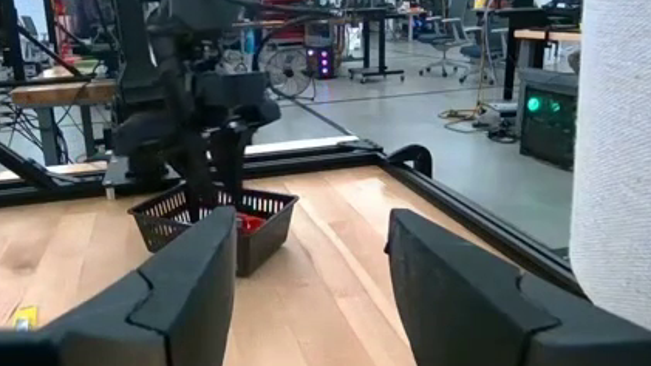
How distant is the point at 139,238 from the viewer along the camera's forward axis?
1.906ft

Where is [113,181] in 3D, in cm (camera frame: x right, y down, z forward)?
(-30.6, -0.2, 69.9)

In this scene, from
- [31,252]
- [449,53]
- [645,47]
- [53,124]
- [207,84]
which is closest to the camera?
[645,47]

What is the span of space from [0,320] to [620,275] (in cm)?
47.3

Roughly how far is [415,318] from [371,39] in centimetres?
555.0

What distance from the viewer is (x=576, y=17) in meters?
3.57

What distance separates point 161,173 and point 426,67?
5081 millimetres

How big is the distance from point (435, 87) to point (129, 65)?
197.24 inches

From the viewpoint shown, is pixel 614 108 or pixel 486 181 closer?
pixel 614 108

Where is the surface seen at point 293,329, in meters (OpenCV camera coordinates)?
(-0.028, 0.120, 0.423)

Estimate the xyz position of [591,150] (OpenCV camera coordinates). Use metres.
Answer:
(0.076, -0.010, 0.154)

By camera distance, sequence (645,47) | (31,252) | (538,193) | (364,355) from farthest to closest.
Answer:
(538,193), (31,252), (364,355), (645,47)

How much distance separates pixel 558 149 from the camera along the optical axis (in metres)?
3.43

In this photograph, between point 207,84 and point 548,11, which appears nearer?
point 207,84

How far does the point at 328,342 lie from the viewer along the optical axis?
0.41 m

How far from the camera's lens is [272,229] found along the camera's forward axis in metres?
0.53

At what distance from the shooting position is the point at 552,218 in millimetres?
2671

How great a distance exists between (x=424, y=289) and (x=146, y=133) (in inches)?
16.52

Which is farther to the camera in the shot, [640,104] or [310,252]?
[310,252]

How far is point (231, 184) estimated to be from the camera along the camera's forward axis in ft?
1.73

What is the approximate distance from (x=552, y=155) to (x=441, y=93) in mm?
2021

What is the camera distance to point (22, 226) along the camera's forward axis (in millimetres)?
614

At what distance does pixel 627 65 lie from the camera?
13.4cm
